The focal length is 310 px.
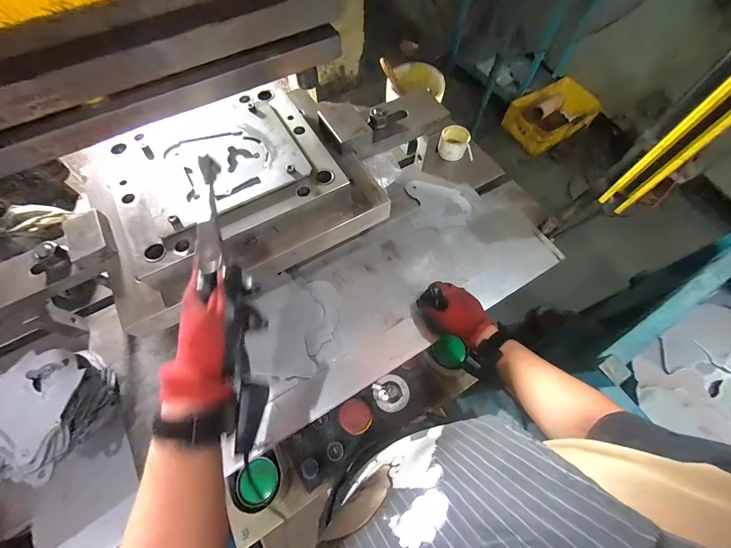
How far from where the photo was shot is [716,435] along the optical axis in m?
0.622

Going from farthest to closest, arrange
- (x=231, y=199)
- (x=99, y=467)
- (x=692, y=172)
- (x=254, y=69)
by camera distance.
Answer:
1. (x=692, y=172)
2. (x=254, y=69)
3. (x=99, y=467)
4. (x=231, y=199)

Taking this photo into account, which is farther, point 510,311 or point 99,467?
point 510,311

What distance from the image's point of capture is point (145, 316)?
1.506 ft

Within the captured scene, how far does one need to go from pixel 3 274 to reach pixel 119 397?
259 millimetres

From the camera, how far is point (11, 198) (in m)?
0.662

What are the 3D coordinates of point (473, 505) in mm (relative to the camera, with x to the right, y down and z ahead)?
(77, 165, 221)

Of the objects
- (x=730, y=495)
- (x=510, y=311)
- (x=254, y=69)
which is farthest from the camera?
(x=510, y=311)

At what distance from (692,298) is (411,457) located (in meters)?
0.793

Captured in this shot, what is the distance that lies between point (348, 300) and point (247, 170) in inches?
11.18

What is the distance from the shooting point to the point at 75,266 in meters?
0.472

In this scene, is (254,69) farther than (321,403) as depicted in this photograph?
Yes

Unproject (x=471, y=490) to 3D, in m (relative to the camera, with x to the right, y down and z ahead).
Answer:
(0.079, 0.162, 0.232)

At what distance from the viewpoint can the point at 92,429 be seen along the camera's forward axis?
51.1 centimetres

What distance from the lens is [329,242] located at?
21.08 inches

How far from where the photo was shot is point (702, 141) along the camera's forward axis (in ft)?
1.602

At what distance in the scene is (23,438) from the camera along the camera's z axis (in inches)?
16.27

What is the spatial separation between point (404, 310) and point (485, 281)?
0.177 meters

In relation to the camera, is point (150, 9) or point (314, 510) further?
point (314, 510)

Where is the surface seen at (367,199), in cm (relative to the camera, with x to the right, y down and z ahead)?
(0.4, -12.7, 52.5)

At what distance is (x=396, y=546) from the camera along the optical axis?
22.6cm

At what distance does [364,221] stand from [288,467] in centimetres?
46.3

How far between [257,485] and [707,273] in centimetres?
101.9
